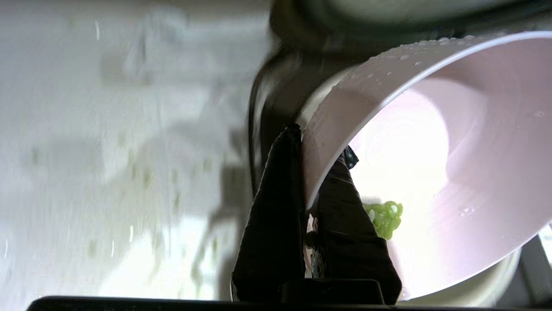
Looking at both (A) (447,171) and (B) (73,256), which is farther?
(B) (73,256)

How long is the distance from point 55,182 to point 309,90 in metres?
0.33

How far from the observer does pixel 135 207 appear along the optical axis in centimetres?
35.5

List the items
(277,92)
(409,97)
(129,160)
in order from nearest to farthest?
1. (409,97)
2. (277,92)
3. (129,160)

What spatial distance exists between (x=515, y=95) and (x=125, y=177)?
390 mm

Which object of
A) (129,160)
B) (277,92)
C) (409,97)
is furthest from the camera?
(129,160)

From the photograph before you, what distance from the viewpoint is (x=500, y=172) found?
142mm

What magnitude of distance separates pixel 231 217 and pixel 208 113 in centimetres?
15.2

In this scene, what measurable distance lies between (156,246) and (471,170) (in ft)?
1.11

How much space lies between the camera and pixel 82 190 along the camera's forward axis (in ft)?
1.14

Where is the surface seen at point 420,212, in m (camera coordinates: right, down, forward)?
(0.084, 0.032, 0.163)

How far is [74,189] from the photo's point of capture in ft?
1.13

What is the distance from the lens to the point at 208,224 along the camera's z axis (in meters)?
0.37

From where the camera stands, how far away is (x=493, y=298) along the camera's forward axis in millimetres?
243

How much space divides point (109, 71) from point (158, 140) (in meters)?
0.12

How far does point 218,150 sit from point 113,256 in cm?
18.4

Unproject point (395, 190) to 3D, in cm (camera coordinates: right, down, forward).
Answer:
(6.9, 1.9, 16.1)

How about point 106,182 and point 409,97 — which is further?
point 106,182

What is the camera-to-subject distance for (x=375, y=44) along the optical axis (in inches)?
10.95

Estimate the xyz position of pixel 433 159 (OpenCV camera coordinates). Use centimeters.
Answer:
(8.7, 0.1, 15.5)

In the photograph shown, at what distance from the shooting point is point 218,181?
1.267 ft

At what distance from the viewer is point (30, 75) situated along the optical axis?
0.37 m

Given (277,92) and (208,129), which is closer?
(277,92)
